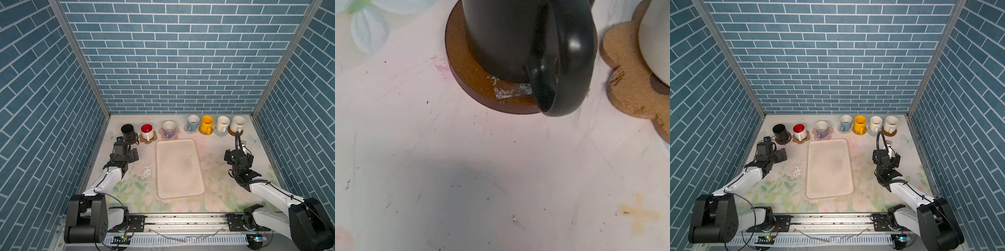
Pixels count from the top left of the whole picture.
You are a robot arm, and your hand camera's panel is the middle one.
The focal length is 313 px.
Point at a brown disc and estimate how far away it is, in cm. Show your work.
Pixel: (471, 77)
Edges: (446, 25), (517, 114)
Apparent span = sqrt((517 - 446)**2 + (114 - 25)**2) = 114 px
Actual span ~ 8.0 cm
Depth = focal length * actual span / apparent span = 313 * 8.0 / 114 = 22.0 cm
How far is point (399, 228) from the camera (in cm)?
18.9
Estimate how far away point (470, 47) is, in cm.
21.6
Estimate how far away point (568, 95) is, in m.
0.145
